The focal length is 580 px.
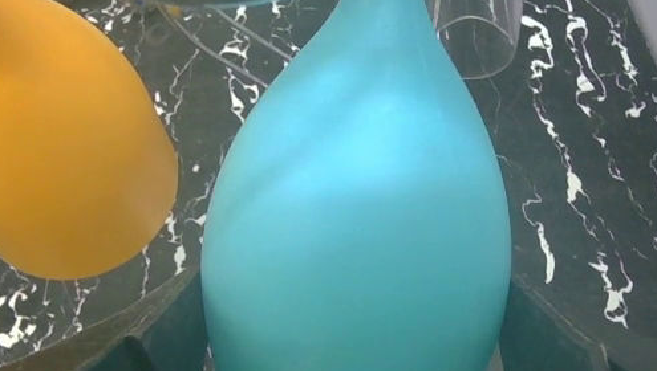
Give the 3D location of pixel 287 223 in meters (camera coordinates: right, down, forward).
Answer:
(-0.007, 0.007, 0.106)

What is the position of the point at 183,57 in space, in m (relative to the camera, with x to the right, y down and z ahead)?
(-0.130, -0.115, 0.533)

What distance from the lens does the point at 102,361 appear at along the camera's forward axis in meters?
0.084

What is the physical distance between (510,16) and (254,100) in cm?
24.3

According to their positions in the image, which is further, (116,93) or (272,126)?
(116,93)

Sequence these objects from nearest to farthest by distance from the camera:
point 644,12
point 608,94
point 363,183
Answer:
point 363,183
point 608,94
point 644,12

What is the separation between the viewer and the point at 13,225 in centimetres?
19.4

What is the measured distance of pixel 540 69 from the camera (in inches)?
19.97

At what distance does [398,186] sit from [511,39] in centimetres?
46.9

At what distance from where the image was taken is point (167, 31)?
0.552 meters

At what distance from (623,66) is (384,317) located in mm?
493

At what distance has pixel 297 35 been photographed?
54.2 centimetres

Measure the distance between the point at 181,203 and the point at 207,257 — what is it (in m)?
0.338

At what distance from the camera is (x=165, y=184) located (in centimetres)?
23.1

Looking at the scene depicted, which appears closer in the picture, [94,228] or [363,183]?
[363,183]

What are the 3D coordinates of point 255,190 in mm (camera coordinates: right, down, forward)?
(-14, 1, 111)

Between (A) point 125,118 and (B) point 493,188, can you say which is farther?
(A) point 125,118

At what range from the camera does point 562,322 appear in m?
0.095

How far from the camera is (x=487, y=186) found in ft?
0.366

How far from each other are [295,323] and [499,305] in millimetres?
44

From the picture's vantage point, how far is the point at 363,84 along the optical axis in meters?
0.104

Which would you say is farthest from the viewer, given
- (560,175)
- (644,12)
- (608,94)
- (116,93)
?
(644,12)

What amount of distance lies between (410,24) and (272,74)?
0.424 meters
